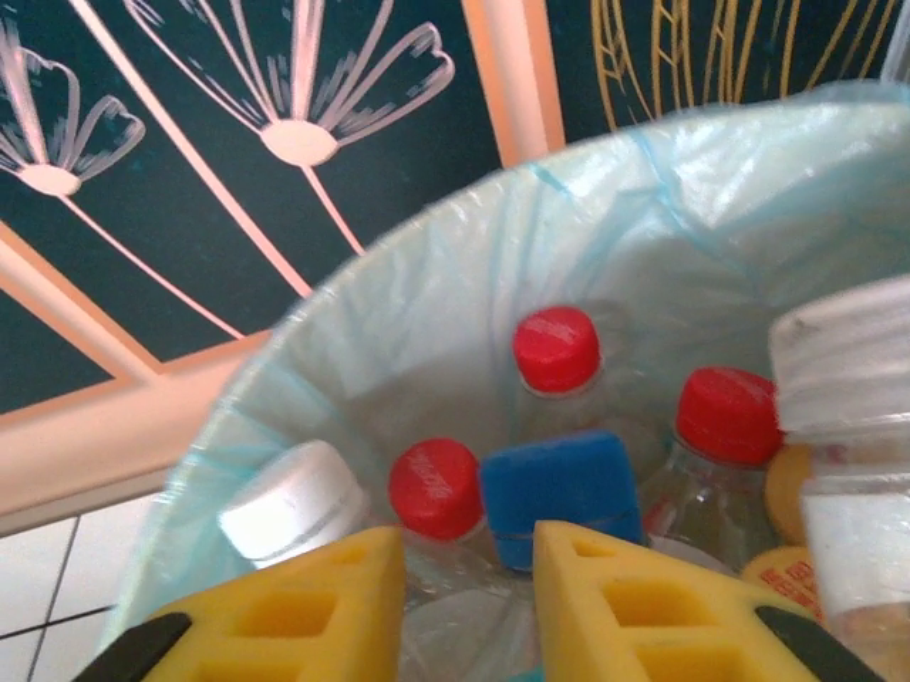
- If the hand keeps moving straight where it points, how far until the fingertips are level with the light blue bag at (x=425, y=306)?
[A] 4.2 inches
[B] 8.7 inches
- [A]
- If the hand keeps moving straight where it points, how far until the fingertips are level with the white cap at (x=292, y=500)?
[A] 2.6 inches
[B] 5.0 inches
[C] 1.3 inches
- [C]
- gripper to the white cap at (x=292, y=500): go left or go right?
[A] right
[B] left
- [B]
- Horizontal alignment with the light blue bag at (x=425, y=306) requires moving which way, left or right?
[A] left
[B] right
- [A]
